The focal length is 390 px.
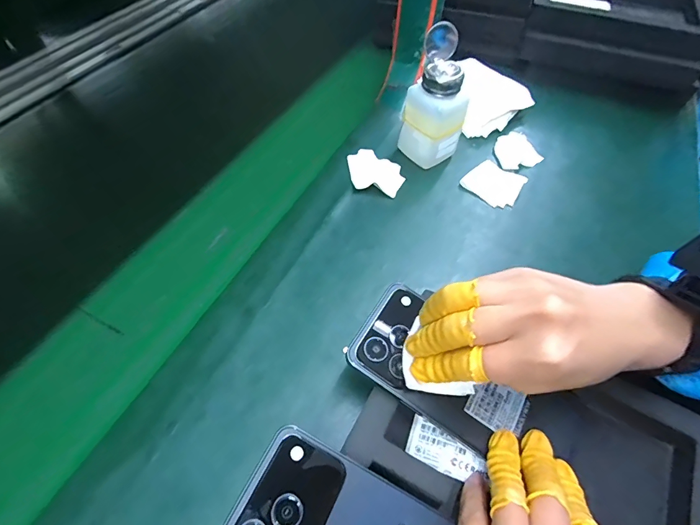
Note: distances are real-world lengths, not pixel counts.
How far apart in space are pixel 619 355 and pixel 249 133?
2.536 feet

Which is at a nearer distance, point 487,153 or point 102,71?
point 487,153

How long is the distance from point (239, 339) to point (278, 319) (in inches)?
1.40

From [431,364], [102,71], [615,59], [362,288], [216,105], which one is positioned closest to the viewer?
[431,364]

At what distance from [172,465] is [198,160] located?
693 mm

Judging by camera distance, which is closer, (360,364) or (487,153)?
(360,364)

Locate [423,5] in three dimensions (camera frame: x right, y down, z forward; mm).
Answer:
(83, -291, 439)

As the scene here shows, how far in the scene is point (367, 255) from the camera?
0.382 metres

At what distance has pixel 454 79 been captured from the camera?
375mm

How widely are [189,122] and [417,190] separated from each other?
0.583m

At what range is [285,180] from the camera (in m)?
0.422

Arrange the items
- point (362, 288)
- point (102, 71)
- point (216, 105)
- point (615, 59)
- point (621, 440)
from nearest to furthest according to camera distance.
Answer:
1. point (621, 440)
2. point (362, 288)
3. point (615, 59)
4. point (102, 71)
5. point (216, 105)

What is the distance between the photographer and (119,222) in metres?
0.716

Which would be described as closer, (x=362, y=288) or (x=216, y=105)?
(x=362, y=288)

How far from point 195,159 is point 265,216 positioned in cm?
51.6

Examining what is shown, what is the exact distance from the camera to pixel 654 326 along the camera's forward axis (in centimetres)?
22.6

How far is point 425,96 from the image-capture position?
388 millimetres

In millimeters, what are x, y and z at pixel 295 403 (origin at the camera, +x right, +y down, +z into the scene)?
(-41, 107, 295)

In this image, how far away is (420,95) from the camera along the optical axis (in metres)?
0.391

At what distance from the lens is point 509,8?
0.512 meters

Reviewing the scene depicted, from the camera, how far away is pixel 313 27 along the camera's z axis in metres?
0.665

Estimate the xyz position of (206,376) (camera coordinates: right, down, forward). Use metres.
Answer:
(-0.112, 0.089, 0.303)

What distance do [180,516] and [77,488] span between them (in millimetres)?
75
